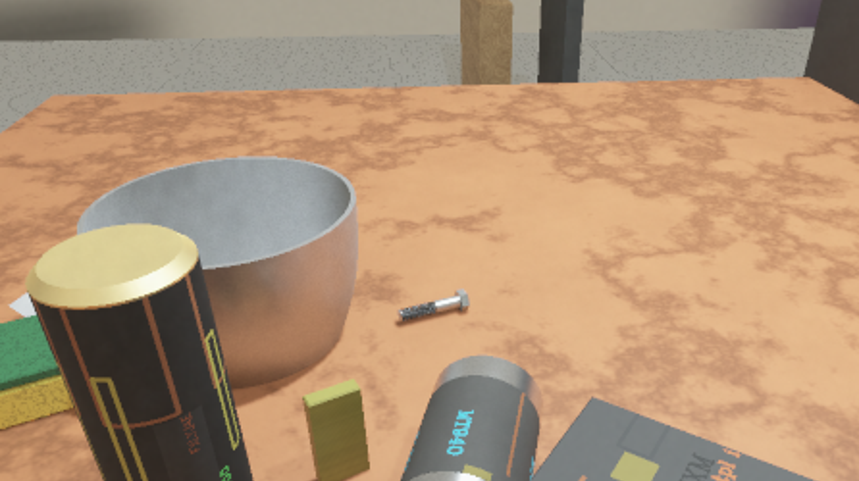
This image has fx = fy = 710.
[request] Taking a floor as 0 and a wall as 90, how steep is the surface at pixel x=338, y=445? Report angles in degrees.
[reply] 90
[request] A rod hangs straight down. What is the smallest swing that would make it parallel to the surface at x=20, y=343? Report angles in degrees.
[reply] 90
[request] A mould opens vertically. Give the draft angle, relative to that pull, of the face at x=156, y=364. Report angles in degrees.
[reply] 0
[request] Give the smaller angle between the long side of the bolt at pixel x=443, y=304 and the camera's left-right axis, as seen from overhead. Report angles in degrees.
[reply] 21
